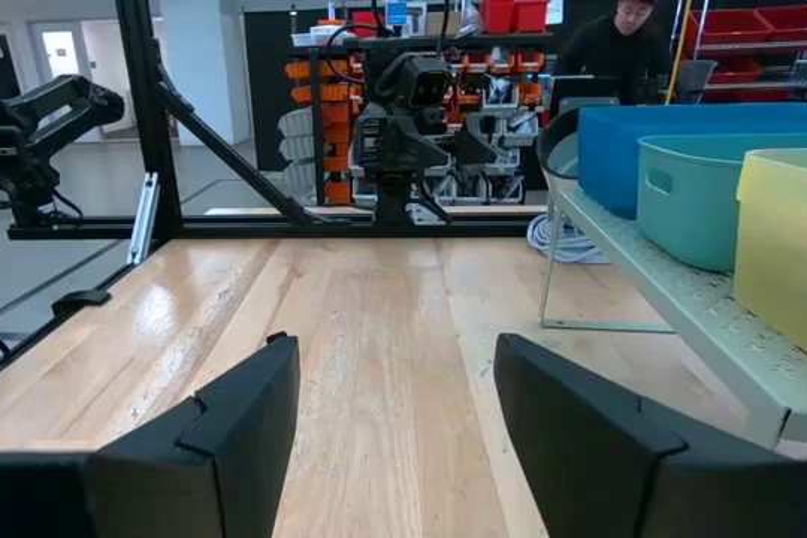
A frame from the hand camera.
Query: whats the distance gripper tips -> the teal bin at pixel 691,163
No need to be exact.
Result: 23cm.
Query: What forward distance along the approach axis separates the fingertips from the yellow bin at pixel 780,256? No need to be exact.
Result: 9cm.
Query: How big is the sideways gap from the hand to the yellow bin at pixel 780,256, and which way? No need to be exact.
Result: Right: 16cm.
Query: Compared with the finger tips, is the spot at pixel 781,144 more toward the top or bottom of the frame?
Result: Top.
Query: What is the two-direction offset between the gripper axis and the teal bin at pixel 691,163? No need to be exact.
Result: Right: 16cm / up: 2cm.
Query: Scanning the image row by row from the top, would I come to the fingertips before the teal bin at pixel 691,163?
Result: No.
